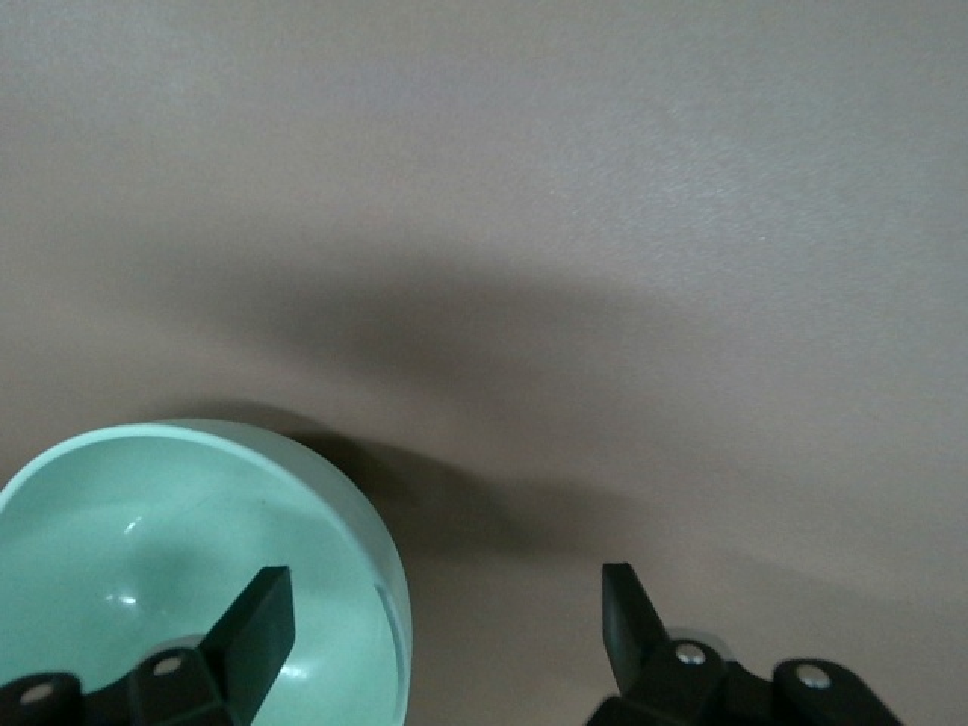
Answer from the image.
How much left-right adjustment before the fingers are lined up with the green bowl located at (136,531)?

left 11.5 cm

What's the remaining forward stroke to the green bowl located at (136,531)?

4.6 cm

